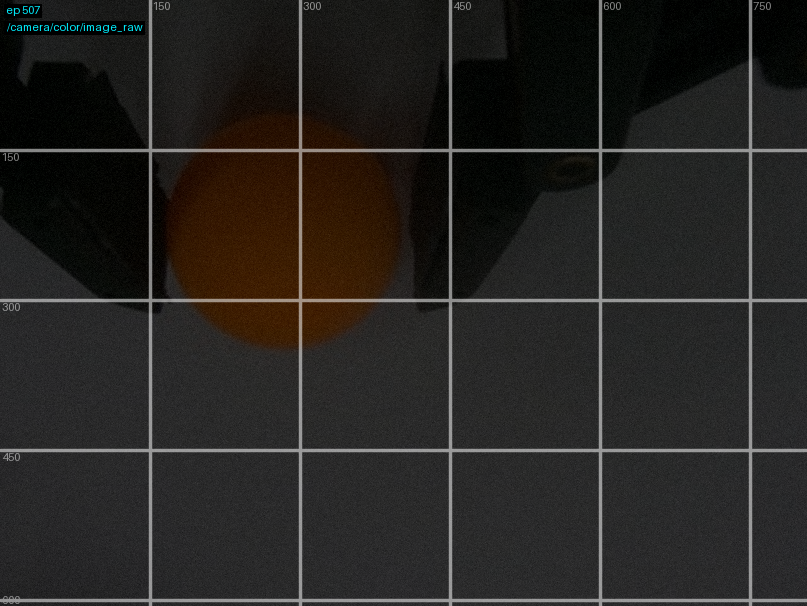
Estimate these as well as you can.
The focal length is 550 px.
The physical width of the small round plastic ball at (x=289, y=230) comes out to 3.6 centimeters.
